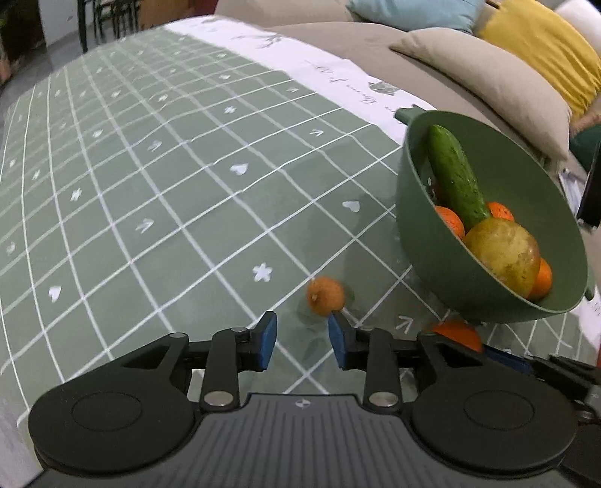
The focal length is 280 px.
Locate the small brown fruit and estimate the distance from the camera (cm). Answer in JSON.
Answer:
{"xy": [325, 295], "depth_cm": 17.0}

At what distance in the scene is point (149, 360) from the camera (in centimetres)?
7.8

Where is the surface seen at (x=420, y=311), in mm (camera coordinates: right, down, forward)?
(89, 45, 193)

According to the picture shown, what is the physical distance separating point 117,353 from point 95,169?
0.647ft

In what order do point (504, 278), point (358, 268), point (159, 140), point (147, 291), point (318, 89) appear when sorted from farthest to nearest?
point (318, 89), point (159, 140), point (358, 268), point (147, 291), point (504, 278)

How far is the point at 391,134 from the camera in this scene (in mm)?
305

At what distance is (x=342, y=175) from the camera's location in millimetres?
254

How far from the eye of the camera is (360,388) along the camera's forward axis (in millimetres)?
160

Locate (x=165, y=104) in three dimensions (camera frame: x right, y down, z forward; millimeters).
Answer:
(-175, -187, 292)

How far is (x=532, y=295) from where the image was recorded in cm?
16.9

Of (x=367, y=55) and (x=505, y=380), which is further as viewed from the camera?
(x=367, y=55)

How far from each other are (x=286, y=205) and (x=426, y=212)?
0.117 metres

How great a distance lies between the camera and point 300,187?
0.238m

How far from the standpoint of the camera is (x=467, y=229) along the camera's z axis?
0.199 meters

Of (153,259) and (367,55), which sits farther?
(367,55)

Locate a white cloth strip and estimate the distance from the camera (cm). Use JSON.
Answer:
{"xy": [319, 71], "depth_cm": 37.8}

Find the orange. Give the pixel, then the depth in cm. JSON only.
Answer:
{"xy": [458, 332], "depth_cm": 15.9}

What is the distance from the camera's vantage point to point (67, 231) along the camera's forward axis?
0.614 feet

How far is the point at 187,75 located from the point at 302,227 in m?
0.330

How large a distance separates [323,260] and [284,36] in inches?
21.58

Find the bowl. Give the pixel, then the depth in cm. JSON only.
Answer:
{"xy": [450, 278], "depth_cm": 15.2}
